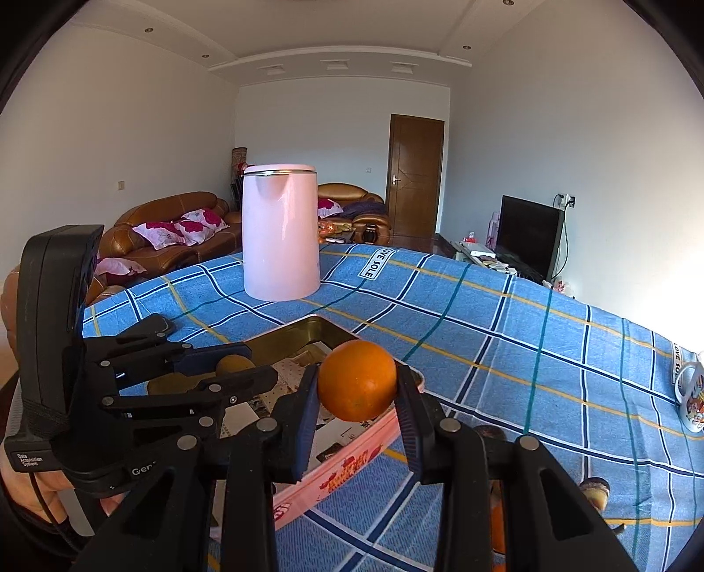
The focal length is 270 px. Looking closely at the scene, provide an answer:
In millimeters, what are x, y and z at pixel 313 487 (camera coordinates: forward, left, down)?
(135, 26, 111)

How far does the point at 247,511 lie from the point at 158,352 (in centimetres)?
14.3

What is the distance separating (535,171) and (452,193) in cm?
219.7

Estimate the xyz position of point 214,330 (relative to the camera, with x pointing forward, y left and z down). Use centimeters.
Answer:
(32.8, 19.0, 3.6)

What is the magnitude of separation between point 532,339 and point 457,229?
349.4 centimetres

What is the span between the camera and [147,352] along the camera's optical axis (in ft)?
0.442

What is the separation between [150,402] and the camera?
0.309 feet

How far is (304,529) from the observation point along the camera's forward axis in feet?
0.423

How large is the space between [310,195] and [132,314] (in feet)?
1.136

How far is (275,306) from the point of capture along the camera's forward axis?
408 millimetres

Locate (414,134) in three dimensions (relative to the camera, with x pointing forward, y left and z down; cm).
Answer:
(365.8, -94.4, -270.6)

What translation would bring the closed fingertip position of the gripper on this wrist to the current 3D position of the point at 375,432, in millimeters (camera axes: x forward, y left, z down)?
(38, -12, 50)

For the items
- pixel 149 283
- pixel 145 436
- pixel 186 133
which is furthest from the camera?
pixel 186 133

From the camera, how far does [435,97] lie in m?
3.297

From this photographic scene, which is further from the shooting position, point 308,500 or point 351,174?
point 351,174

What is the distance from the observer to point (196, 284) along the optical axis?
420 mm

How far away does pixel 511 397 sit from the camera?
24.1cm

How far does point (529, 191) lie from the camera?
166.7 centimetres

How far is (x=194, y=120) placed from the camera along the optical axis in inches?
101.48

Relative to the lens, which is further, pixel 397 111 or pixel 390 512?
pixel 397 111

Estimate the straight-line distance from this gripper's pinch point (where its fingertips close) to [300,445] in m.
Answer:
0.061

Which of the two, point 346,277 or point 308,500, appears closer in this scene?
point 308,500

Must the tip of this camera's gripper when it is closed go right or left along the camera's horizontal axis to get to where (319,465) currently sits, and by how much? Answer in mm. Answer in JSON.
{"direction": "left", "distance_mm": 22}

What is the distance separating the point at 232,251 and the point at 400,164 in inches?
116.11

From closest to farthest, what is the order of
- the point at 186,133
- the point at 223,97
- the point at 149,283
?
the point at 149,283
the point at 186,133
the point at 223,97

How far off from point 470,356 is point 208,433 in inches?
11.72

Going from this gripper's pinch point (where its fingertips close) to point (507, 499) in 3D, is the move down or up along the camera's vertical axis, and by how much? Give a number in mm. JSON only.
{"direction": "down", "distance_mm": 19}
